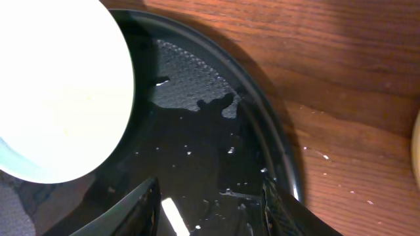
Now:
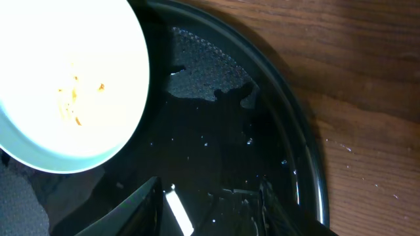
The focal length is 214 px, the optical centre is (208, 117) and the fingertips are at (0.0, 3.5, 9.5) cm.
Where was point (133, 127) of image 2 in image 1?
[118, 137]
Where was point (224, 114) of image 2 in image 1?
[206, 123]
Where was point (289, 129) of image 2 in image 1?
[268, 138]
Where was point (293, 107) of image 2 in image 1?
[271, 117]
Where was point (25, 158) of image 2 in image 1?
[12, 169]
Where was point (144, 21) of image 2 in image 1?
[128, 33]
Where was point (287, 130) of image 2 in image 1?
[266, 138]
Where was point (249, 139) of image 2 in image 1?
[231, 148]
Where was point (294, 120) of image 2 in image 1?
[272, 130]
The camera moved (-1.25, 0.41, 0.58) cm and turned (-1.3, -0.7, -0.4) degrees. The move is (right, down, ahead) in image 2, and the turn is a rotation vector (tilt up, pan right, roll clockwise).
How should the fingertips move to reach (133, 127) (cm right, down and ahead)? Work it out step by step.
Same point in image 1: (118, 137)
Lens distortion: small
Corrected for the turn = (118, 137) rotated by (1.3, 0.7, 0.4) degrees = (121, 131)
Parallax in x = 121 - 133 = -12 px
Pixels from centre = 121 - 208 = -87 px
Depth = (focal length · move right - pixels from centre · move ahead) / parallax = (214 · (-1.25) - (-87) · 0.58) / (-12) = (-267.5 - (-50.46)) / (-12) = -217.04 / (-12) = 18.1 cm
Right of the camera = (x - centre x) · depth / focal length = (133 - 208) · 18.1 / 214 = -6.3 cm
Down from the camera = (y - centre y) · depth / focal length = (127 - 117) · 18.1 / 214 = 0.8 cm
From the fingertips = (right, down, depth) - fingertips = (-6.3, 0.8, 18.1) - (0.0, 3.5, 9.5) = (-6.3, -2.7, 8.6) cm
Would closing now pinch that exact spot? no
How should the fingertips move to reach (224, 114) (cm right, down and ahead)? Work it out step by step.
Same point in image 1: (206, 123)
Lens distortion: small
Corrected for the turn = (206, 123) rotated by (1.3, 0.7, 0.4) degrees = (209, 118)
Parallax in x = 209 - 224 = -15 px
Pixels from centre = 209 - 208 = 1 px
Depth = (focal length · move right - pixels from centre · move ahead) / parallax = (214 · (-1.25) - 1 · 0.58) / (-15) = (-267.5 - 0.58) / (-15) = -268.08 / (-15) = 17.9 cm
Right of the camera = (x - centre x) · depth / focal length = (224 - 208) · 17.9 / 214 = 1.3 cm
Down from the camera = (y - centre y) · depth / focal length = (114 - 117) · 17.9 / 214 = -0.3 cm
From the fingertips = (right, down, depth) - fingertips = (1.3, -0.3, 17.9) - (0.0, 3.5, 9.5) = (1.3, -3.8, 8.4) cm
Would closing now pinch that exact spot? no
